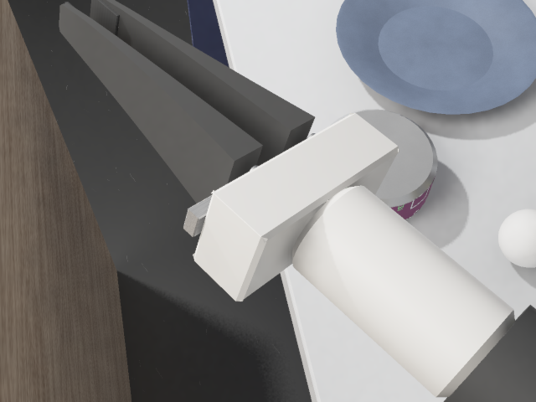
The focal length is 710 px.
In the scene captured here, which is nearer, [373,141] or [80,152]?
[373,141]

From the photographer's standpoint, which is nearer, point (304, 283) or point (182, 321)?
point (304, 283)

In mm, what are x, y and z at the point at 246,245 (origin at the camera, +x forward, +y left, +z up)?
(241, 7, -15)

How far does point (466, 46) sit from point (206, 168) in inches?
15.50

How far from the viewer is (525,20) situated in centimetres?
59.3

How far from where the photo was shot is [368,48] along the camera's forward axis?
588 mm

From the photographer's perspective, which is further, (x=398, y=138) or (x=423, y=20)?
(x=423, y=20)

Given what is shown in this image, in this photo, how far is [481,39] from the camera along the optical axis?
60.0cm

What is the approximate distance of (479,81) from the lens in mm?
574

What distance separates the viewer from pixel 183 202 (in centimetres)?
133.9

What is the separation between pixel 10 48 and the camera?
699mm

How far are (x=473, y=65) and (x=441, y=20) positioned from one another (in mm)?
55

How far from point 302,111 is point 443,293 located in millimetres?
94

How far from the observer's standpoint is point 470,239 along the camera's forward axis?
503 mm

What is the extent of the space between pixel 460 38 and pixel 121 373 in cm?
73.1

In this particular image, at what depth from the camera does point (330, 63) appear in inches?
23.24

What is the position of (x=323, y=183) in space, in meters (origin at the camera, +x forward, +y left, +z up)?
(0.259, -0.020, 0.006)
